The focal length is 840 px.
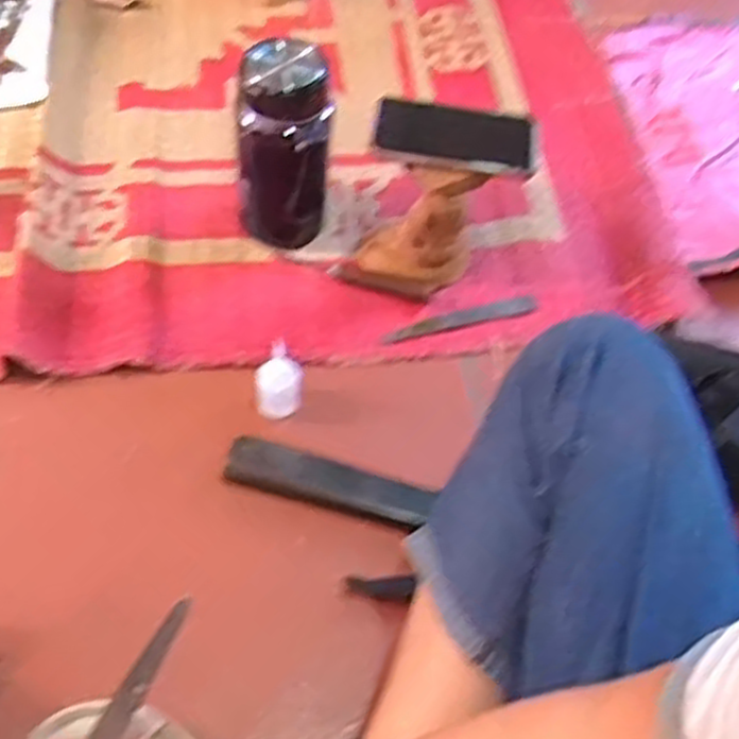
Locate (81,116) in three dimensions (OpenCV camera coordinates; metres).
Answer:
(-0.343, -0.301, 0.957)

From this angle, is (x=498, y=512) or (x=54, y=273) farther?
(x=54, y=273)

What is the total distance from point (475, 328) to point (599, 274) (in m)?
0.152

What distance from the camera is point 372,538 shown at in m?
0.749

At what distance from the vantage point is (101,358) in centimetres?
78.6

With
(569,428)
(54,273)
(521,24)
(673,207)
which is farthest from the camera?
(521,24)

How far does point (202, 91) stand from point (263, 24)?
0.154 m

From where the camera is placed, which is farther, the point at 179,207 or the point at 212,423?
the point at 179,207

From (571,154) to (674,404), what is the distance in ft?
1.678

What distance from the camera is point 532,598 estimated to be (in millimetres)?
542

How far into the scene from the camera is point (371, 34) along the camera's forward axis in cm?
109.5

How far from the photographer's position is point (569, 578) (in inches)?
20.75

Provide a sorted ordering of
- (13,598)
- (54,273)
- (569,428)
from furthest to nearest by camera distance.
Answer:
1. (54,273)
2. (13,598)
3. (569,428)

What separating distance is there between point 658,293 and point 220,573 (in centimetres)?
51.6

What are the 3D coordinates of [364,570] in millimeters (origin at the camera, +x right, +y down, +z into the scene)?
(-6, 170, 743)

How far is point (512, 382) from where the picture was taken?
59.5cm

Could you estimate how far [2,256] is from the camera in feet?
2.779

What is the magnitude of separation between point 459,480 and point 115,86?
2.273 ft

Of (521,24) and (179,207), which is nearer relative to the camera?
(179,207)

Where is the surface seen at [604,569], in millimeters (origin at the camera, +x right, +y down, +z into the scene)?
(136, 115, 517)

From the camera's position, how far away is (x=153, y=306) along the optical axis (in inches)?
32.59

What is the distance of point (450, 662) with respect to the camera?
1.811 ft

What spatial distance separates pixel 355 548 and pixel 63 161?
21.33 inches
